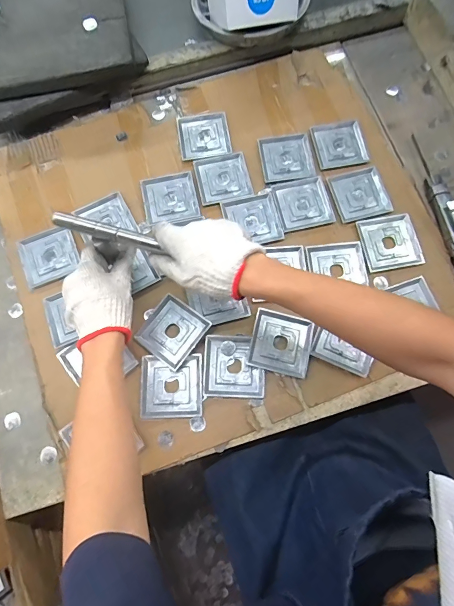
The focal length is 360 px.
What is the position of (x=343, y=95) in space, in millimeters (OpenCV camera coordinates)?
(218, -389, 671)

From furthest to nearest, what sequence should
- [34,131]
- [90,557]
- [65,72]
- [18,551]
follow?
[34,131], [65,72], [18,551], [90,557]

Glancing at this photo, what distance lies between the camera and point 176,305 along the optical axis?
554mm

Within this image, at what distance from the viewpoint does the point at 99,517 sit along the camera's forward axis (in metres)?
0.311

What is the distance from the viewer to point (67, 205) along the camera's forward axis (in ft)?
2.020

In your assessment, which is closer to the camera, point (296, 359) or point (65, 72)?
point (296, 359)

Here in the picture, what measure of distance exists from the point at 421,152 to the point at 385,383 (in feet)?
1.346

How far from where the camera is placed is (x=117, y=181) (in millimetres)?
626

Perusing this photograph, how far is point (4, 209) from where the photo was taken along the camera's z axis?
2.025ft

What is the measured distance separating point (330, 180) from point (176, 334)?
0.370 m

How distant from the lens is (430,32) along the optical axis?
2.274 ft

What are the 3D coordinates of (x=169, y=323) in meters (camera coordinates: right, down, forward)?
(-0.088, 0.031, 0.550)

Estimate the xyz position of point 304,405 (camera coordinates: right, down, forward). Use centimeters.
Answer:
(11.3, 15.0, 52.1)

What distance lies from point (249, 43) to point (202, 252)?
1.660ft

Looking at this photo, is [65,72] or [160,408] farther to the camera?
[65,72]

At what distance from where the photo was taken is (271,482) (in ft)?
1.697

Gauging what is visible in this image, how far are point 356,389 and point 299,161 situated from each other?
397 mm

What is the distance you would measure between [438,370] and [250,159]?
46.9cm

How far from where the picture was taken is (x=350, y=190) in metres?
0.609

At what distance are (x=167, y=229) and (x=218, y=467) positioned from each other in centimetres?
35.5

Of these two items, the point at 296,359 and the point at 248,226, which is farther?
the point at 248,226

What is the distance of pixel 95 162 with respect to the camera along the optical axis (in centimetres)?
63.5

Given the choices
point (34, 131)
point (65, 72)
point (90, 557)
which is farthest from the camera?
point (34, 131)
